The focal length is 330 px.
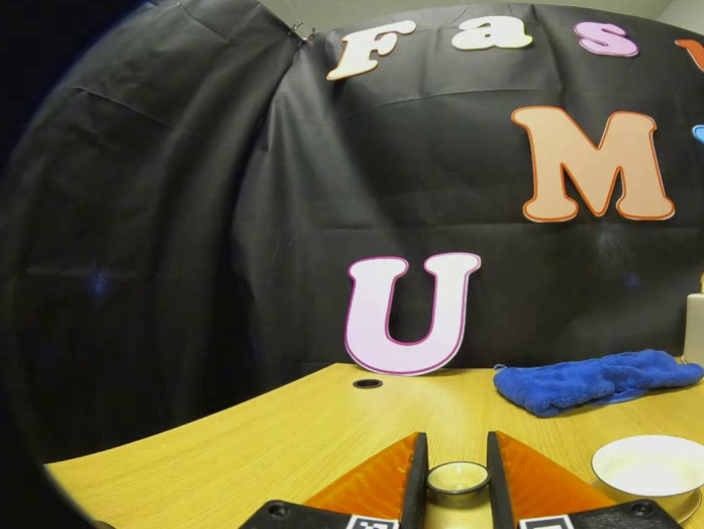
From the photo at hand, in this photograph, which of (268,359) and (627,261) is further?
(268,359)

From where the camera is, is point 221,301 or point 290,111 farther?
point 290,111

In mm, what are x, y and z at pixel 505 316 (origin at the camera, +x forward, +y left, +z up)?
(597, -310, -119)

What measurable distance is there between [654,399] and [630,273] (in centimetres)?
34.3

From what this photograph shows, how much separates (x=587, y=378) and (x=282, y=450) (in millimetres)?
393

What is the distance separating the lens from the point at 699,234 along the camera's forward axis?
0.387 meters

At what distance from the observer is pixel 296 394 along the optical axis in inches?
19.16

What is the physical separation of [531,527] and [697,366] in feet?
1.725

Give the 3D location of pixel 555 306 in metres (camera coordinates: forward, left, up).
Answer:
(0.551, -0.404, -0.095)

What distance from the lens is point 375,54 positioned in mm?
833

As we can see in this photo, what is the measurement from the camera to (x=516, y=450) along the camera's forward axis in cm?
10.4

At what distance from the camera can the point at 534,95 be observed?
60.6cm

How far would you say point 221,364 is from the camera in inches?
24.75

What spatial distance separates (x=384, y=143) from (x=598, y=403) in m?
0.762

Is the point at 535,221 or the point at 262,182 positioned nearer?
the point at 535,221

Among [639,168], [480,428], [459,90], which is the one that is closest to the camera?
[480,428]

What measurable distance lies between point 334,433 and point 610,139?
0.823m

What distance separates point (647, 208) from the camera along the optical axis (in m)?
0.460

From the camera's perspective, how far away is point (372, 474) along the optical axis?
0.324 ft

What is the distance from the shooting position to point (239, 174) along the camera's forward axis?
0.711 meters

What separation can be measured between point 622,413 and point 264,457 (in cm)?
41.8

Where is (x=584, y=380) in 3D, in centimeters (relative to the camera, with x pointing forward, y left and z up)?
(31.5, -29.3, -17.4)

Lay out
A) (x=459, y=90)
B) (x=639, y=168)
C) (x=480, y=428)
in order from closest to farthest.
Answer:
1. (x=480, y=428)
2. (x=639, y=168)
3. (x=459, y=90)
